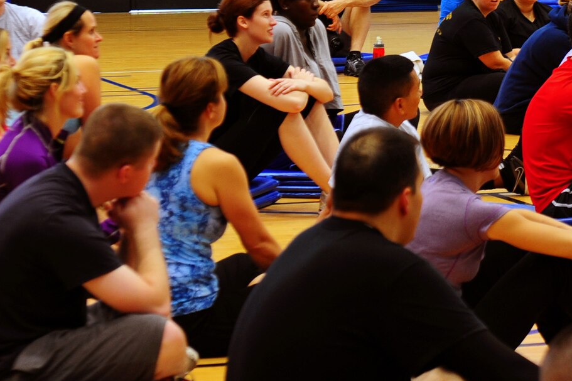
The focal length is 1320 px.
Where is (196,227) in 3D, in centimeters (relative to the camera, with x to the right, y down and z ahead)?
(-30, 12, 446)

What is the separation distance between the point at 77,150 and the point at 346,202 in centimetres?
103

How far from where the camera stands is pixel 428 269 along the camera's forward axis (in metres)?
2.87

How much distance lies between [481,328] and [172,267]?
1830mm

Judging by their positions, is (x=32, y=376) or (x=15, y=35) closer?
(x=32, y=376)

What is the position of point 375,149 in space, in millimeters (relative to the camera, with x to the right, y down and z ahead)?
(200, -92, 2933)

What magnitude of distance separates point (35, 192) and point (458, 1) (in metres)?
7.87

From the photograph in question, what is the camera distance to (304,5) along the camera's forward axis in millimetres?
7069

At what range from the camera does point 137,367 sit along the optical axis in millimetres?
3864

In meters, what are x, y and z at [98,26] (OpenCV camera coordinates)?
(-2.16, -1.90, 15.30)

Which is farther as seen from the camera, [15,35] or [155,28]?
[155,28]

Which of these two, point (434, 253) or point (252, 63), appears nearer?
point (434, 253)

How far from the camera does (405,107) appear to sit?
5103 mm

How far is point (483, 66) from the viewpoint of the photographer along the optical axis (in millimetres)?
8721

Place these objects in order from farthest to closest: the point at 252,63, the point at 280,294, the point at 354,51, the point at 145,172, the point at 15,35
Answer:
the point at 354,51 > the point at 15,35 > the point at 252,63 > the point at 145,172 > the point at 280,294

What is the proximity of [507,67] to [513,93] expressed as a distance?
78 centimetres

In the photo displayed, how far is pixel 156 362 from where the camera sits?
3885mm

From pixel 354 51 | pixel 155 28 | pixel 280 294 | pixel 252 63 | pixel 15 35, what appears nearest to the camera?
pixel 280 294

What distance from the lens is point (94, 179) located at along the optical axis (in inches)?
142

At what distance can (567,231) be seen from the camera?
156 inches

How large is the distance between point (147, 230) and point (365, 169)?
3.69 feet

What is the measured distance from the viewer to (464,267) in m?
4.00

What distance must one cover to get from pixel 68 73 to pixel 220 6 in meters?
1.83
